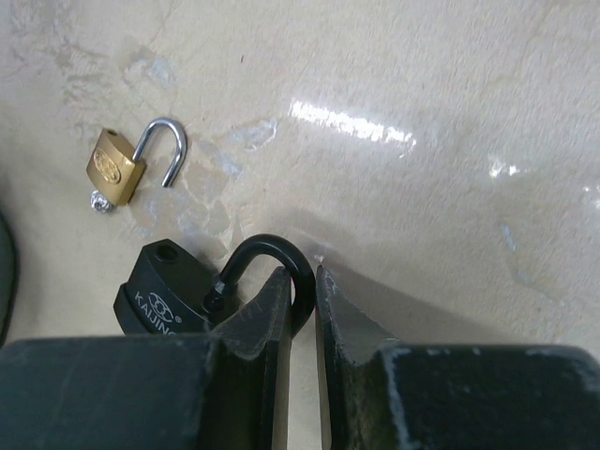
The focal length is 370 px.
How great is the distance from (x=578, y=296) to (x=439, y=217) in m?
0.050

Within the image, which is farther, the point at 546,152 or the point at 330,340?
the point at 546,152

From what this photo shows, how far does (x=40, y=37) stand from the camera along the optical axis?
10.49 inches

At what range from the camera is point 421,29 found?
135 millimetres

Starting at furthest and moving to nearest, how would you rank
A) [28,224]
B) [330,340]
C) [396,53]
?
[28,224]
[396,53]
[330,340]

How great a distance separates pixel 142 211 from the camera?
0.721 ft

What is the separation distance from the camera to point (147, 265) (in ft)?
0.561

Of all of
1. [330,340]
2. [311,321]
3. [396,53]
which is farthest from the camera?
[311,321]

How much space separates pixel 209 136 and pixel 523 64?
0.461ft

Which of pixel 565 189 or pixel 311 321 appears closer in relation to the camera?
pixel 565 189

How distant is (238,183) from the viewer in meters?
0.182

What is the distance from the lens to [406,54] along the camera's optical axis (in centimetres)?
13.9

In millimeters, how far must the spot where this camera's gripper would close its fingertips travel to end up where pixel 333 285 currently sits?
31

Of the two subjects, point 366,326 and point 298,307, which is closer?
point 366,326

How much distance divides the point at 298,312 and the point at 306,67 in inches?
4.11

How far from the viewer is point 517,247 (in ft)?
0.406

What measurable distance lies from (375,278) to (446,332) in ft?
0.109

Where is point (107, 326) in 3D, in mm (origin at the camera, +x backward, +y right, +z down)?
(-246, -134, 64)

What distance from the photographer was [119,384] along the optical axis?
0.031m

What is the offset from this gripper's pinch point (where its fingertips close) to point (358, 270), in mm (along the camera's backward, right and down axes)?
(-4, 23, -1)

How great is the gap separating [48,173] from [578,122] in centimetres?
32.1

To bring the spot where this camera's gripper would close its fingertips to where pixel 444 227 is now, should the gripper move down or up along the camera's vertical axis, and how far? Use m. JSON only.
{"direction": "up", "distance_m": 0.019}

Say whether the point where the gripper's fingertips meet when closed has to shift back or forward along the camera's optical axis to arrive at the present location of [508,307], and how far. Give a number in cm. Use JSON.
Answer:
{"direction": "back", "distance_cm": 2.3}

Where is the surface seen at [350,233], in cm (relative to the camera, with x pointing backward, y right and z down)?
(-15.4, 1.8, 0.1)

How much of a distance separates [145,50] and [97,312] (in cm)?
17.3

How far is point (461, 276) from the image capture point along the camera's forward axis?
0.133 m

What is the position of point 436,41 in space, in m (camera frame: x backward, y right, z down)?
(-0.133, 0.047, -0.069)
